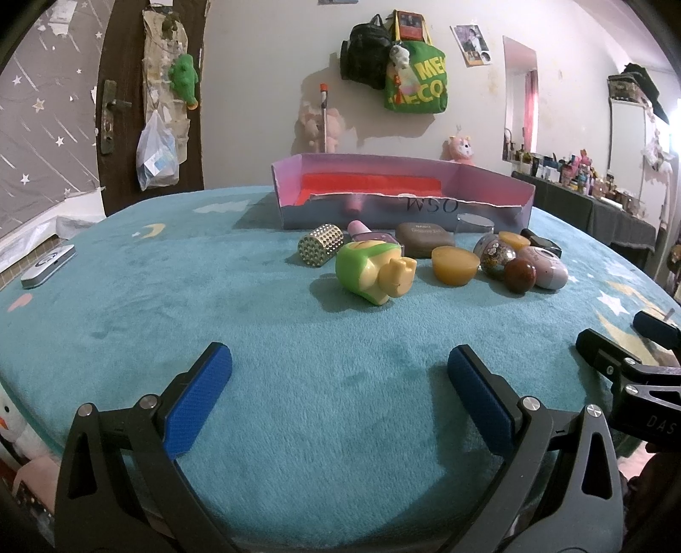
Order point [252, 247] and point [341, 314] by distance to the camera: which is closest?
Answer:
Point [341, 314]
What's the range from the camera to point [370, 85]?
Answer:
1.048m
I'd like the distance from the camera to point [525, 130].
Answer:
3.000m
